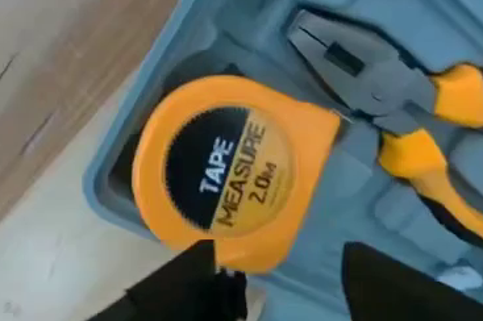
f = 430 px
(1) Must the jaws be moved left so they line up with the round yellow tape measure at pixel (x=223, y=171)? Answer in JSON.
Solution: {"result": true}
(2) Hand frame: the round yellow tape measure at pixel (x=223, y=171)'s up/down offset from the tool axis in inches? Answer in JSON. Positive means down.
Solution: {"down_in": -0.6}
